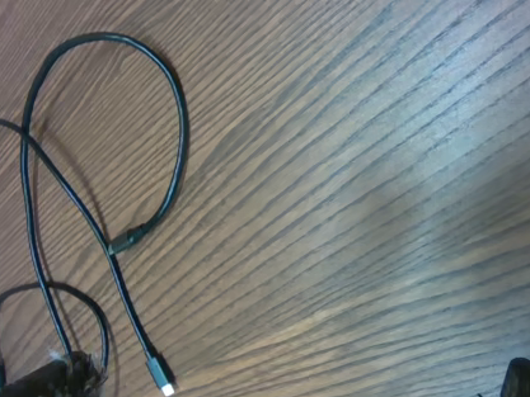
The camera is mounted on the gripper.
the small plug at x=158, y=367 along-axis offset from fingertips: 15.9 centimetres
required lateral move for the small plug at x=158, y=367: Left
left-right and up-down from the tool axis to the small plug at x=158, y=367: Left: 10.9 centimetres / down: 14.8 centimetres
